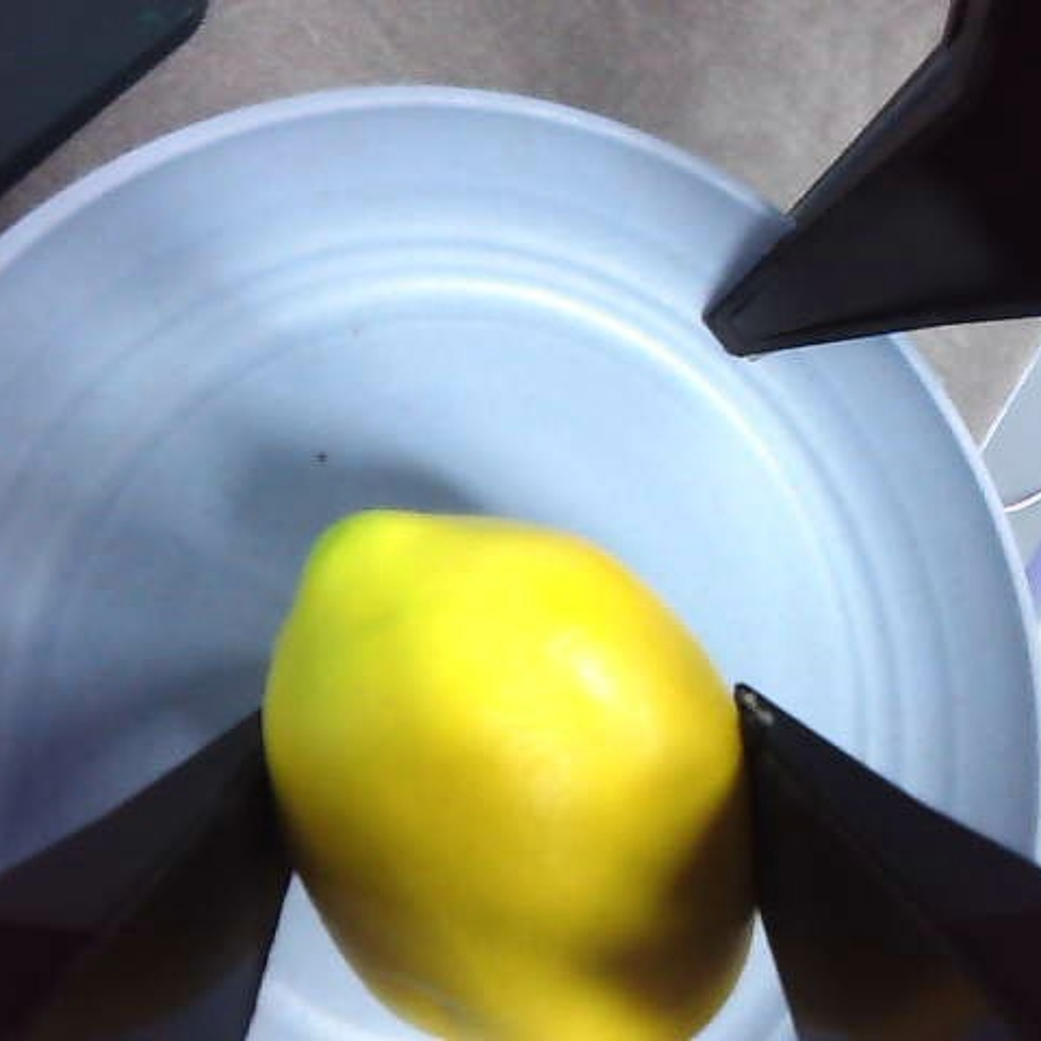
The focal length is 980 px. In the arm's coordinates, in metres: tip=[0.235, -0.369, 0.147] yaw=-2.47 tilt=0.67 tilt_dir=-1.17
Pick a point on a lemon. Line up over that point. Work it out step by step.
Lemon: pixel (504, 742)
Going straight down, the gripper lands at: (516, 721)
Offset right in the image: about -0.007 m
Offset up in the image: about -0.004 m
Image right, in the arm's axes = (cos(yaw), sin(yaw)) = (cos(-2.47), sin(-2.47)) = (-0.783, -0.622)
Image up, in the arm's axes = (-sin(yaw), cos(yaw)) = (0.622, -0.783)
Move = offset right * image right + offset up * image up = -0.007 * (-0.783, -0.622) + (-0.004) * (0.622, -0.783) = (0.003, 0.007) m
New position = tip + move = (0.235, -0.369) + (0.003, 0.007) = (0.238, -0.362) m
Length of the move = sqrt(0.003^2 + 0.007^2) = 0.008 m
Lined up before moving (within 0.02 m)? 0.008 < 0.02, so yes
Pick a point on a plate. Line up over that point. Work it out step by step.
Plate: pixel (421, 298)
Going straight down, the gripper lands at: (516, 721)
Offset right in the image: about -0.008 m
Offset up in the image: about 0.094 m
Image right, in the arm's axes = (cos(yaw), sin(yaw)) = (cos(-2.47), sin(-2.47)) = (-0.783, -0.622)
Image up, in the arm's axes = (-sin(yaw), cos(yaw)) = (0.622, -0.783)
Move = offset right * image right + offset up * image up = -0.008 * (-0.783, -0.622) + 0.094 * (0.622, -0.783) = (0.065, -0.069) m
New position = tip + move = (0.235, -0.369) + (0.065, -0.069) = (0.300, -0.438) m
Length of the move = sqrt(0.065^2 + (-0.069)^2) = 0.095 m
Lined up before moving (within 0.02 m)? 0.095 >= 0.02, so no
